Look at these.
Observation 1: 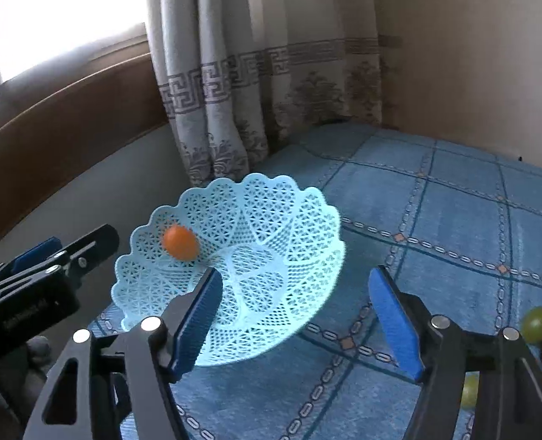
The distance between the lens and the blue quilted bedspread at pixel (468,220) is 247 mm.
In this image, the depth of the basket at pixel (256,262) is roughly 267 mm.
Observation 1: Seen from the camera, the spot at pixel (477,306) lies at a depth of 174 mm.
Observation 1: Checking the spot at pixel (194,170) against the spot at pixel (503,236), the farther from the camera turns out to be the spot at pixel (194,170).
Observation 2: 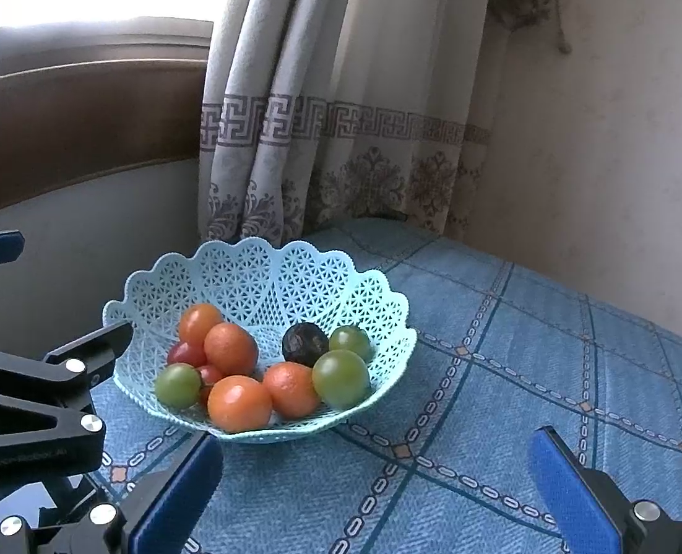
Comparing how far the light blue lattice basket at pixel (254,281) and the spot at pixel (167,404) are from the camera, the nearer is the spot at pixel (167,404).
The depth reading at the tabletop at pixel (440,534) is 169 mm.
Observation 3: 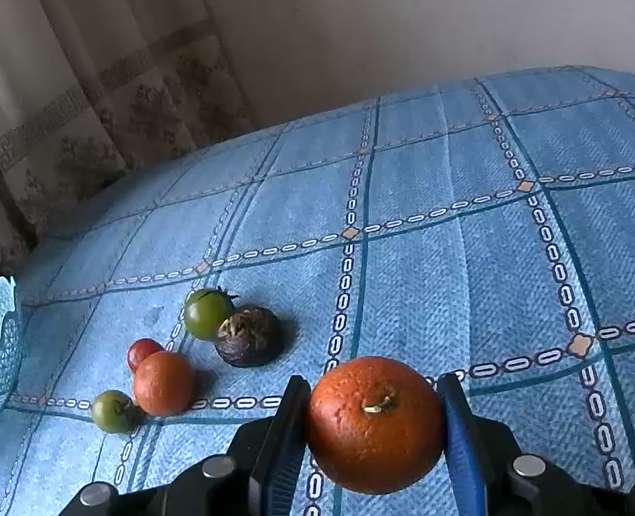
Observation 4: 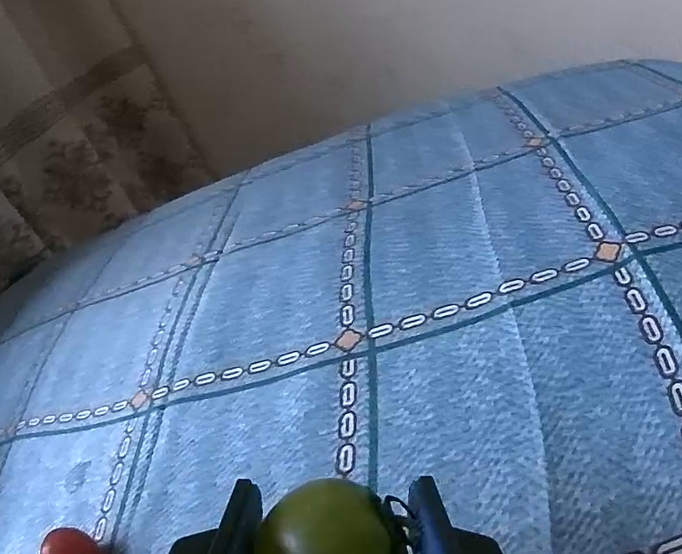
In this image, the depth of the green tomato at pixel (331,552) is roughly 91 mm.
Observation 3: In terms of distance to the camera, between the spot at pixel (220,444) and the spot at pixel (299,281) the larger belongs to the spot at pixel (299,281).
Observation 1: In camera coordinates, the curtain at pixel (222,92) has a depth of 271 mm.
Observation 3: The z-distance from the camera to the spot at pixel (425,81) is 1042 mm.
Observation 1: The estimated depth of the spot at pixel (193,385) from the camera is 179 mm.
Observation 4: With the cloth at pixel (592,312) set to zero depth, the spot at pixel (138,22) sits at 775 mm.
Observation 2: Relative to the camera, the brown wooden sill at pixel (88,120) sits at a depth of 275 mm.
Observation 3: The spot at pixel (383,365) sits 108 mm from the camera.
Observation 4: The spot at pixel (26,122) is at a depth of 665 mm.
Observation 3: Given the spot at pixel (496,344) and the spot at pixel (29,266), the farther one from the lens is the spot at pixel (29,266).
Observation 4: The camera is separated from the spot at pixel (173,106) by 1079 mm.
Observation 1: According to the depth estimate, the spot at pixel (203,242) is 296 mm from the camera.
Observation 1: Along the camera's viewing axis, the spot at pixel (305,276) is 232 mm out.
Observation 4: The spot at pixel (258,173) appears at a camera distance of 480 mm.
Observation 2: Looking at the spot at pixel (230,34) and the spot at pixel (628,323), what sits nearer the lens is the spot at pixel (230,34).
